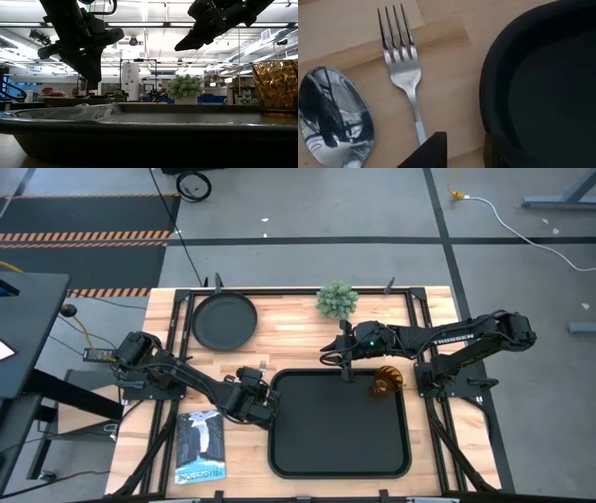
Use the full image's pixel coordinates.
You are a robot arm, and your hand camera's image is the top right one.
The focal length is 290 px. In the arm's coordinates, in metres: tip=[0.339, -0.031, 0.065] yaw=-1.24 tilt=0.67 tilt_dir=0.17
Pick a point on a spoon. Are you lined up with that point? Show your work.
Spoon: pixel (337, 125)
Where the gripper would land, going straight down: (443, 164)
Offset right in the image ≈ -0.063 m
Offset up in the image ≈ 0.020 m
Image right, in the arm's axes = (cos(yaw), sin(yaw)) = (cos(-1.24), sin(-1.24)) = (0.325, -0.946)
Image up, in the arm's axes = (-sin(yaw), cos(yaw)) = (0.946, 0.325)
Move = offset right · image right + offset up · image up = -0.063 · (0.325, -0.946) + 0.020 · (0.946, 0.325) = (-0.002, 0.066) m
Goal = tip + move = (0.339, -0.031) + (-0.002, 0.066) = (0.337, 0.035) m
Distance to move = √((-0.002)² + 0.066²) = 0.066 m
Lined up (within 0.02 m)? 0.066 ≥ 0.02, so no
